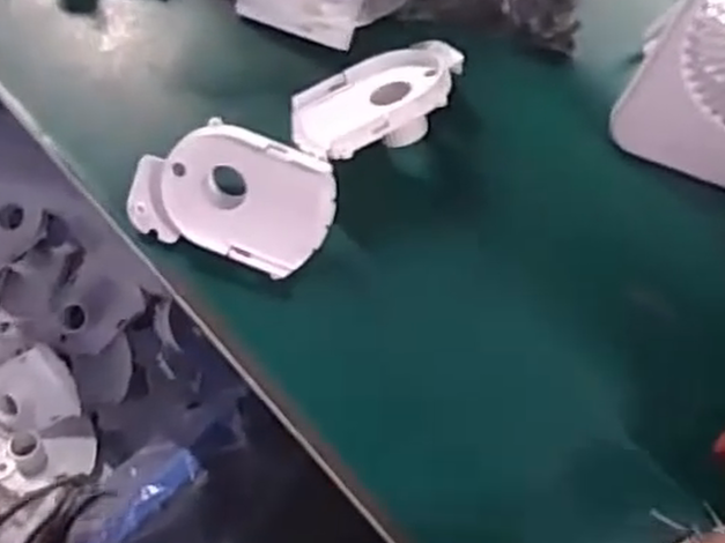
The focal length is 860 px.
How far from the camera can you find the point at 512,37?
512mm

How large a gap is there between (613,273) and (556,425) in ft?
0.29

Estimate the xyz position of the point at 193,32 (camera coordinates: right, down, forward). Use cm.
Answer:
(-10.1, -14.3, 50.8)

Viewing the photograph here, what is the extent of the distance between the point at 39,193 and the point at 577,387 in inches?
19.07

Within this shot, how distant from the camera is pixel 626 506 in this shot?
439 millimetres

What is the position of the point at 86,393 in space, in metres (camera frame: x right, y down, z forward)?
(-0.241, 0.106, 0.735)

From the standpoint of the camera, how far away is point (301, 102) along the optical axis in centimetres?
48.1

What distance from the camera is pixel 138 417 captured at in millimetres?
764

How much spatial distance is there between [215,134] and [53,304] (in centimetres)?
37.0

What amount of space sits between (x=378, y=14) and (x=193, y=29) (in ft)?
0.38

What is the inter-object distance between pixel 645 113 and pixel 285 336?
0.23 meters

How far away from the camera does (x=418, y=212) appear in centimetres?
48.1

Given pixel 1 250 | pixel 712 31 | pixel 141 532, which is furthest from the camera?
pixel 1 250

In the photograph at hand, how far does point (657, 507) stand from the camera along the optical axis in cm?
43.4

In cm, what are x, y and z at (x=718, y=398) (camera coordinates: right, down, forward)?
(18.5, 6.6, 45.5)

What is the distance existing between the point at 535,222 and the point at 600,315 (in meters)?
0.06

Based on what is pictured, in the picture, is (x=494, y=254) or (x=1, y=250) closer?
(x=494, y=254)

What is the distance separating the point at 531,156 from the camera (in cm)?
48.3

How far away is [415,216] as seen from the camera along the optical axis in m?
0.48

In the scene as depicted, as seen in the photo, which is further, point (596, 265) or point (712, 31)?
point (596, 265)

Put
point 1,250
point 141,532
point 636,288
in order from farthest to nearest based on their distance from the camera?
point 1,250 → point 141,532 → point 636,288

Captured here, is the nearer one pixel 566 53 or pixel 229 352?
pixel 229 352

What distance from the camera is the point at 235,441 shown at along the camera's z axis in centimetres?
58.1
